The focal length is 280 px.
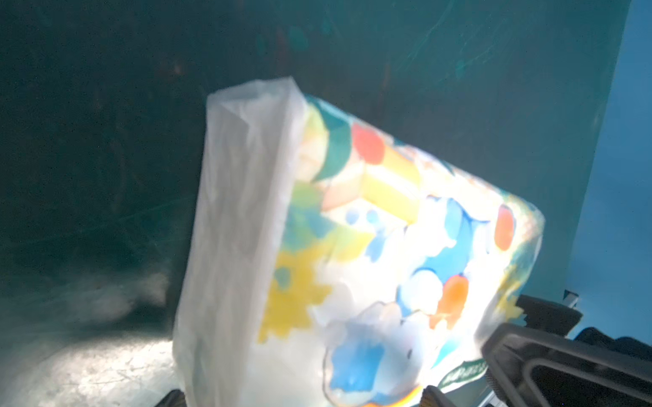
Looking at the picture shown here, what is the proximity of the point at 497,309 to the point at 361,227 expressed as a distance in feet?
0.309

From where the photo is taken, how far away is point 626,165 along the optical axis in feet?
0.999

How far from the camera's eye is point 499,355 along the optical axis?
0.129 m

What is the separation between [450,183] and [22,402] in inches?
6.02

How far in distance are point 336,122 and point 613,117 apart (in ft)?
1.180

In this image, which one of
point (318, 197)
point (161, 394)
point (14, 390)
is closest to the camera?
point (318, 197)

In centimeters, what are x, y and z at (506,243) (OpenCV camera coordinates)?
(6.9, 1.5, 11.4)

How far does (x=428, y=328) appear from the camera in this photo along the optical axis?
90mm

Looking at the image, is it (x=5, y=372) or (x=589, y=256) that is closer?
(x=5, y=372)

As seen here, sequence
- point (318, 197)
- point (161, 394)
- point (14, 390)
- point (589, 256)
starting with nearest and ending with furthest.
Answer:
point (318, 197)
point (14, 390)
point (161, 394)
point (589, 256)

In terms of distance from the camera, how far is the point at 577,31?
0.219 metres

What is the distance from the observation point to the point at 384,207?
0.230 ft

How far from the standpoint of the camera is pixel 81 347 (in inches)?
3.51

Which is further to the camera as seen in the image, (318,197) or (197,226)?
(197,226)

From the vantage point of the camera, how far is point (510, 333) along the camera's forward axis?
128 mm

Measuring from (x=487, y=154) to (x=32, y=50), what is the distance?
22.3 cm

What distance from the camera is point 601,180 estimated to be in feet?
1.054

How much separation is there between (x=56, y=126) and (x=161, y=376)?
93 mm

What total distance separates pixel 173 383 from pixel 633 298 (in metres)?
0.497

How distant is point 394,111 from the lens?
142mm

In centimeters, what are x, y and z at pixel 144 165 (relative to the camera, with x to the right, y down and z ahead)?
(-5.8, -1.1, 8.8)

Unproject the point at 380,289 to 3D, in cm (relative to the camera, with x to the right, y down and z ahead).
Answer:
(1.4, 2.1, 7.4)

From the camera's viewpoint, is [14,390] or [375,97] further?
[375,97]
